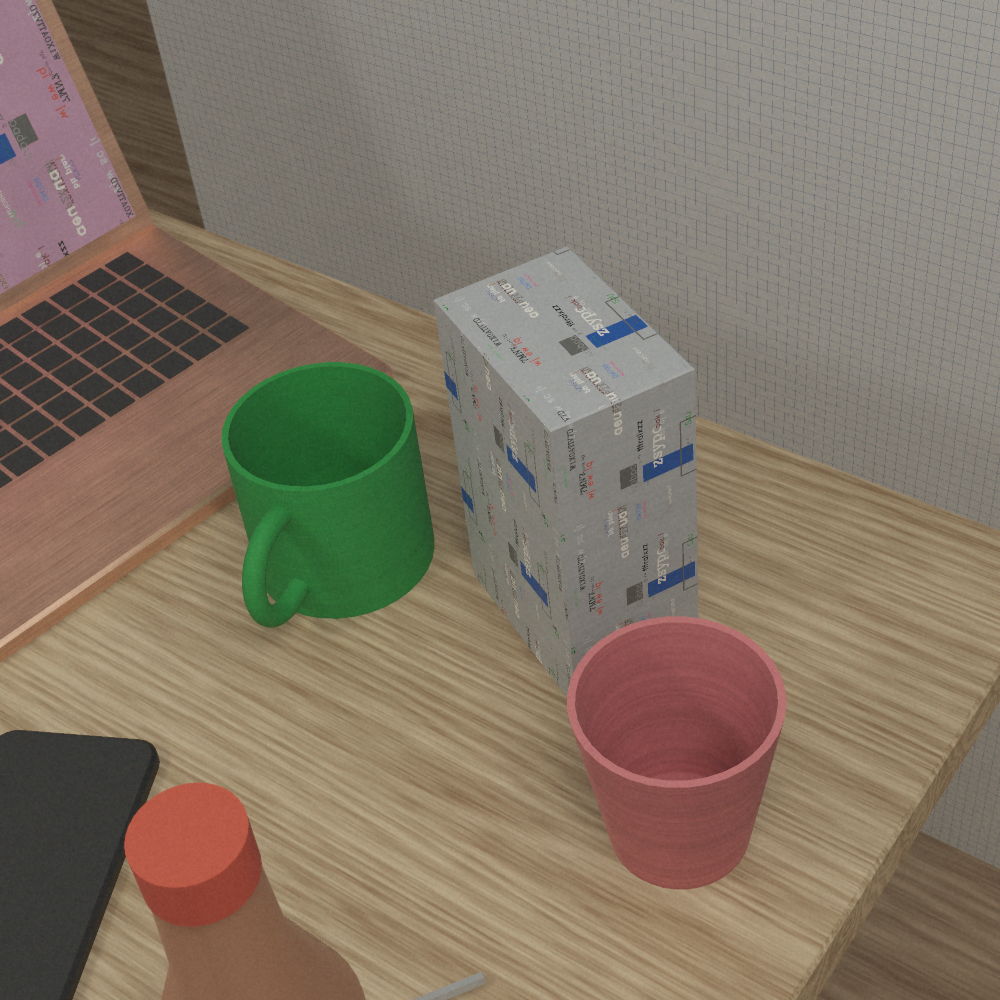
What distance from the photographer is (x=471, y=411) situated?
2.224 ft

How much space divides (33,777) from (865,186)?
2.098 feet

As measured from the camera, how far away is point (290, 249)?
147.6 cm

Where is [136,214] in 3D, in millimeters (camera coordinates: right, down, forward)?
(-211, -165, 977)

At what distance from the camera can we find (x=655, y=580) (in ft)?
2.248

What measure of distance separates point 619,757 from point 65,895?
0.224 metres

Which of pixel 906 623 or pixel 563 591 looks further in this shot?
pixel 906 623

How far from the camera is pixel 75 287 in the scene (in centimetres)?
94.4

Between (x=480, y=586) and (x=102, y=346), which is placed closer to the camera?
(x=480, y=586)

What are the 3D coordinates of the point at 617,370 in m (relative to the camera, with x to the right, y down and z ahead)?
(0.043, -0.048, 0.622)

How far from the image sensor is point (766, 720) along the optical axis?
24.53 inches

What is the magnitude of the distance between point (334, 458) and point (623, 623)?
186mm

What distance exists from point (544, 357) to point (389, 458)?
0.371ft

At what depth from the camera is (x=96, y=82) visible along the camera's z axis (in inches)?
99.24

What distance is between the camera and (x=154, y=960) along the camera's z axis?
2.118 ft

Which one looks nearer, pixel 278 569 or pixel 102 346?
pixel 278 569

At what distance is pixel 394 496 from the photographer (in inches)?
28.78
